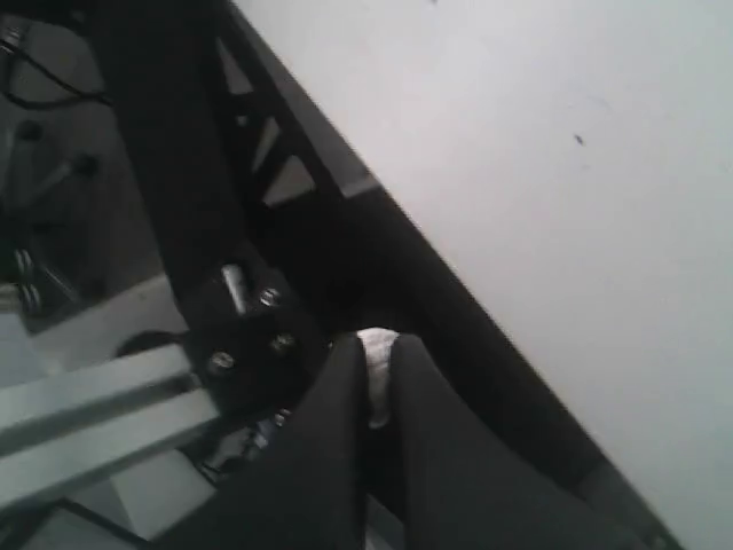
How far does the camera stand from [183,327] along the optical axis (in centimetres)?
52.7

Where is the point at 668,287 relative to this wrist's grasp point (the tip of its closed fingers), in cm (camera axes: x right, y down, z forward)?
(10.8, -1.8, 8.2)

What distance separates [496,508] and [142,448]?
194 mm

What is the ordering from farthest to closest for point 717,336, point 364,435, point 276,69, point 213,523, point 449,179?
1. point 276,69
2. point 449,179
3. point 717,336
4. point 364,435
5. point 213,523

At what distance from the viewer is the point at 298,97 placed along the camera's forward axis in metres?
0.308

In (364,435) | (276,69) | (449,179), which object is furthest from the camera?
(276,69)

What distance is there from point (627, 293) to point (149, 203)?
37.4cm

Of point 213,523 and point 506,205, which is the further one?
point 506,205

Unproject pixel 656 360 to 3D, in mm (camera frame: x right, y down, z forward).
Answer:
(105, 40, 205)

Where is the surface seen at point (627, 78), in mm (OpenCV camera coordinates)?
(95, -62, 207)

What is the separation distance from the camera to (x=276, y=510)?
0.065 meters

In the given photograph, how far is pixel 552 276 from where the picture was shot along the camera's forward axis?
22.6cm

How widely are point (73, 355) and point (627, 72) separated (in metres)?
0.620

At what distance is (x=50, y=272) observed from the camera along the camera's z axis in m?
2.184

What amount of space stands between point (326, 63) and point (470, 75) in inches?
3.21

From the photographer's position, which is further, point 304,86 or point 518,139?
point 304,86

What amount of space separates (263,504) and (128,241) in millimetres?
2031

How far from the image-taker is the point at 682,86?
19.7cm

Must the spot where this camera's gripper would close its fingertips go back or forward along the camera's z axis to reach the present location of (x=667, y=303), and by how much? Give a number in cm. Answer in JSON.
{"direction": "forward", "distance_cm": 8.2}

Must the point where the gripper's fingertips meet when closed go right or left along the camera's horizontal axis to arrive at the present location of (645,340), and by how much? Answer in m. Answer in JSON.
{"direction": "right", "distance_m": 0.102}

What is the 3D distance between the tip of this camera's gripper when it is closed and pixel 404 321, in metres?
0.148

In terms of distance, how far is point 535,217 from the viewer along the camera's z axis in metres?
0.229

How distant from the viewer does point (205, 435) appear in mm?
254

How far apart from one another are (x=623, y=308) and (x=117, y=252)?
200.9 cm

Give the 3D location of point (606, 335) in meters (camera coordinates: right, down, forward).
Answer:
(0.091, 0.033, 0.214)

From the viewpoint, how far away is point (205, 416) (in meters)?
0.247

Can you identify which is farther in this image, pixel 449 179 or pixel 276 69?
pixel 276 69
